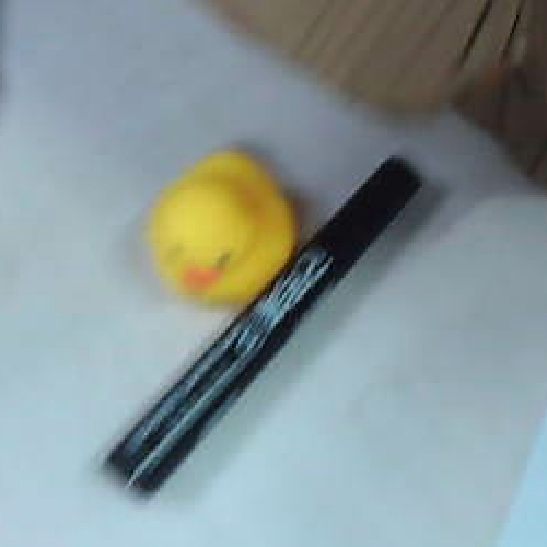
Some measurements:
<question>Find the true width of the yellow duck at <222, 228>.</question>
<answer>approx. 4.6 centimeters</answer>
